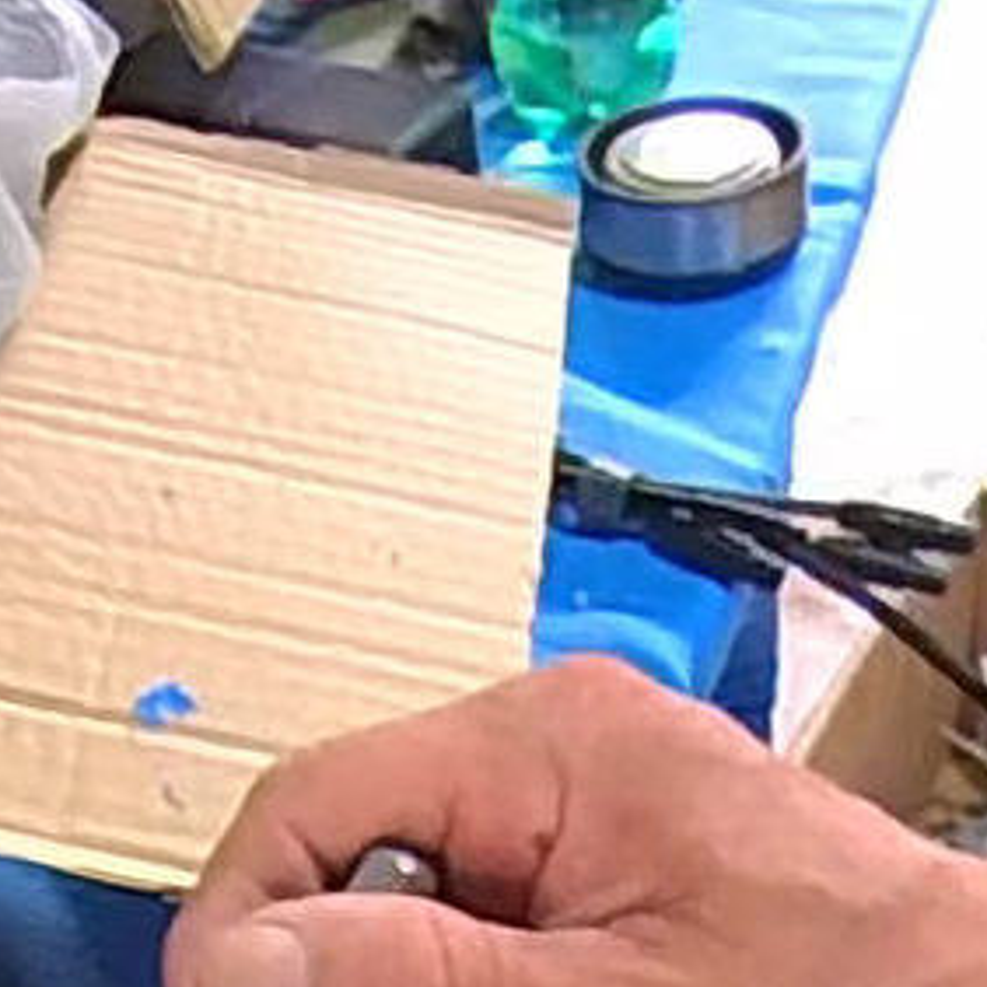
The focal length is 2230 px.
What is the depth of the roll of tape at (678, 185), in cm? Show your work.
Edge pixels: (579, 197), (808, 197)
Real span: about 6.8 cm
Span in the image = 808 - 579 = 229 px
Depth = focal length * real span / span in the image = 2230 * 6.8 / 229 = 66.2 cm
